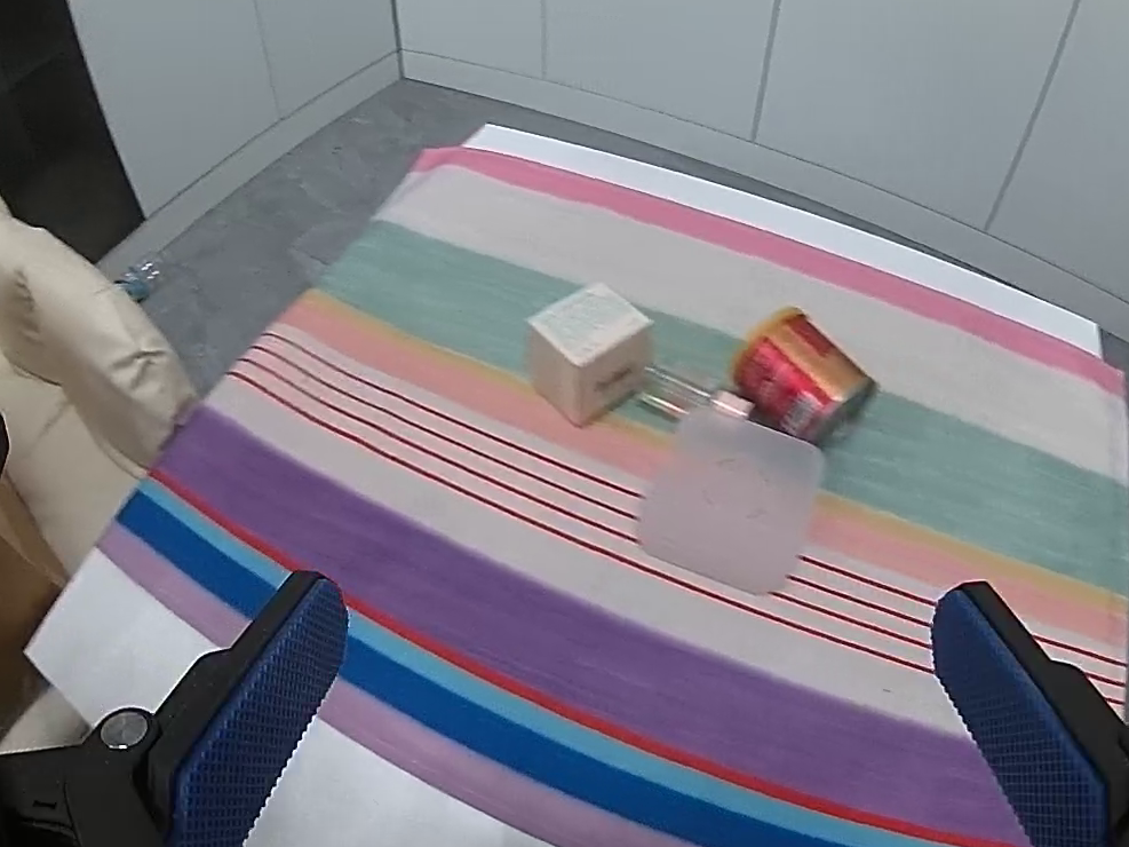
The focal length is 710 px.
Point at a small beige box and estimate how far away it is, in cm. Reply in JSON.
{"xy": [589, 347], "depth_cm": 35.8}
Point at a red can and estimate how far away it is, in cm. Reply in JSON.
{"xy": [800, 384], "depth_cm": 35.7}
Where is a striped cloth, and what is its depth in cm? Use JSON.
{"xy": [774, 760], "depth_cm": 27.9}
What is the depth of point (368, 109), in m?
1.470
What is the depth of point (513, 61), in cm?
140.3
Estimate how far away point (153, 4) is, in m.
0.879
